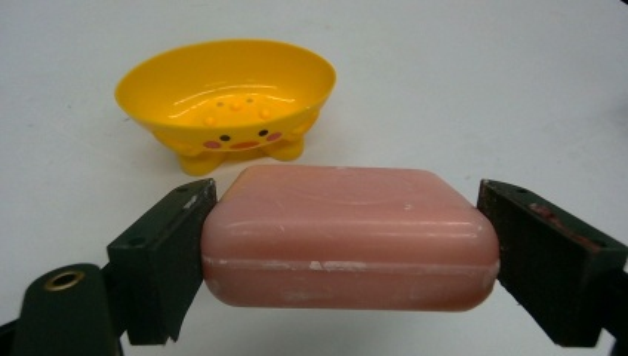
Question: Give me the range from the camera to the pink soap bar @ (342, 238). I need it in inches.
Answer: That's 2.9 in.

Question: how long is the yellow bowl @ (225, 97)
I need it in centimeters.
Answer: Roughly 11.4 cm.

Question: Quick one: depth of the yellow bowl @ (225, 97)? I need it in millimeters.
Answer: About 223 mm from the camera.

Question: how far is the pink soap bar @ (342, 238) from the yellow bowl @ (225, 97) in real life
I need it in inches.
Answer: I get 7.0 in.

